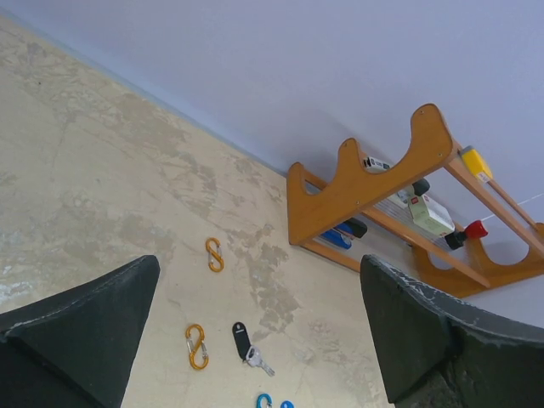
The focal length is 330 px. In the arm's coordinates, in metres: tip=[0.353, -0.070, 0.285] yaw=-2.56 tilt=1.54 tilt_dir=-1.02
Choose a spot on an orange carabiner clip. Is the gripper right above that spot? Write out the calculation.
Orange carabiner clip: at (212, 254)
Where the gripper would land: (81, 376)
Offset right in the image: about 0.116 m
Offset up in the image: about 0.175 m
Image right, in the arm's axes = (cos(yaw), sin(yaw)) = (cos(-2.56), sin(-2.56)) = (-0.836, -0.549)
Image up, in the arm's axes = (-sin(yaw), cos(yaw)) = (0.549, -0.836)
Move = offset right * image right + offset up * image up = 0.116 * (-0.836, -0.549) + 0.175 * (0.549, -0.836) = (-0.001, -0.210) m
Target = tip + move = (0.353, -0.070) + (-0.001, -0.210) = (0.352, -0.280) m
Length of the move = sqrt((-0.001)^2 + (-0.210)^2) = 0.210 m
Lined up (within 0.02 m)? 0.210 >= 0.02, so no
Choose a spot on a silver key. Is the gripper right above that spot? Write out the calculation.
Silver key: at (253, 357)
Where the gripper would land: (81, 376)
Offset right in the image: about 0.198 m
Offset up in the image: about 0.050 m
Image right, in the arm's axes = (cos(yaw), sin(yaw)) = (cos(-2.56), sin(-2.56)) = (-0.836, -0.549)
Image up, in the arm's axes = (-sin(yaw), cos(yaw)) = (0.549, -0.836)
Move = offset right * image right + offset up * image up = 0.198 * (-0.836, -0.549) + 0.050 * (0.549, -0.836) = (-0.138, -0.151) m
Target = tip + move = (0.353, -0.070) + (-0.138, -0.151) = (0.215, -0.221) m
Length of the move = sqrt((-0.138)^2 + (-0.151)^2) = 0.205 m
Lined up (within 0.02 m)? 0.205 >= 0.02, so no
